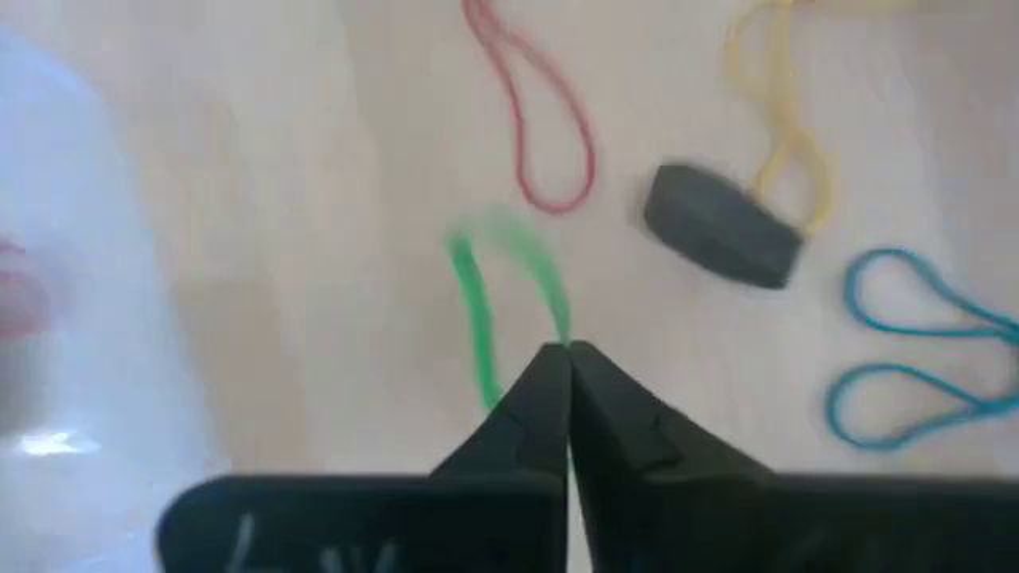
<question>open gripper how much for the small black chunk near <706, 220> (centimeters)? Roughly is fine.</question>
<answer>3 centimeters.</answer>
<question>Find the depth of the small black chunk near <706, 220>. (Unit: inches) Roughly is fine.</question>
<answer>7 inches.</answer>
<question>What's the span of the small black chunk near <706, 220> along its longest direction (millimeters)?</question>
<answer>52 millimeters.</answer>
